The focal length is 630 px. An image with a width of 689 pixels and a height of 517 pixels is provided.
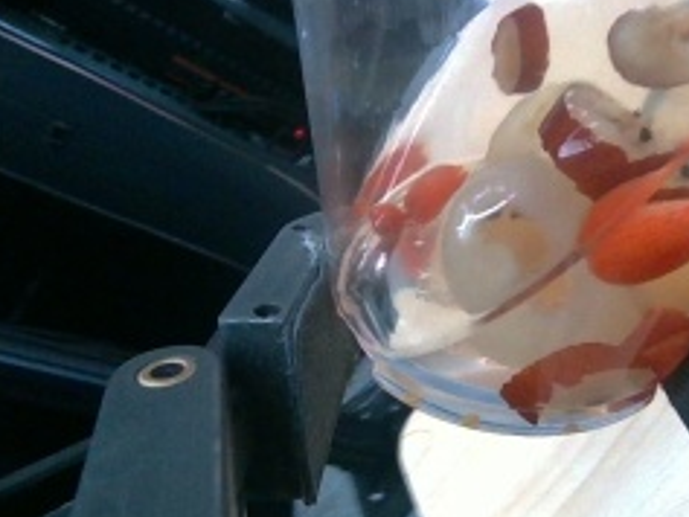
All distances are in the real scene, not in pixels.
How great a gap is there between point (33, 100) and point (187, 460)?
117.4cm

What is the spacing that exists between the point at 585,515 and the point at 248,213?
3.352 ft

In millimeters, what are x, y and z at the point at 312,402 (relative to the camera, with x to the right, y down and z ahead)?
(-4, 19, 85)

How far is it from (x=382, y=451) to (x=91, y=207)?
0.759 metres

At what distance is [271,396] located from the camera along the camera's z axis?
3.19 inches

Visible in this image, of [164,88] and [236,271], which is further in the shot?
[164,88]

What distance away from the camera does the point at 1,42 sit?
1.056m

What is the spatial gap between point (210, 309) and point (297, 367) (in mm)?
1221

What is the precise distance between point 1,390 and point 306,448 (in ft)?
3.921

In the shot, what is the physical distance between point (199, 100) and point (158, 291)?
762 mm

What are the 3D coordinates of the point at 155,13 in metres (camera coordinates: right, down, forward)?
(-0.479, -0.636, 1.702)

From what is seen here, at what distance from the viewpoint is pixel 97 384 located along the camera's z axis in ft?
3.786

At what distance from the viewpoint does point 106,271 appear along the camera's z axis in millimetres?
1201

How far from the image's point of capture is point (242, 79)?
5.975 ft

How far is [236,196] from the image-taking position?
1235 mm

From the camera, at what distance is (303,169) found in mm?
1387

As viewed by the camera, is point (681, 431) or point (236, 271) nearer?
point (681, 431)

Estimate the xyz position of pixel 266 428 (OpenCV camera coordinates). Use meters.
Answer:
(-0.009, 0.021, 0.083)

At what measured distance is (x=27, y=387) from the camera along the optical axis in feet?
3.720

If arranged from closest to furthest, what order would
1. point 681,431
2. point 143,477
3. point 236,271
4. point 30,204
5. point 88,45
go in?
1. point 143,477
2. point 681,431
3. point 30,204
4. point 236,271
5. point 88,45

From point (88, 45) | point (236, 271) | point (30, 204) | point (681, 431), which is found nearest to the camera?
point (681, 431)

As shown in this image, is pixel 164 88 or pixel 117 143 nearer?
pixel 117 143

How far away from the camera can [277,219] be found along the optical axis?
1.277 metres
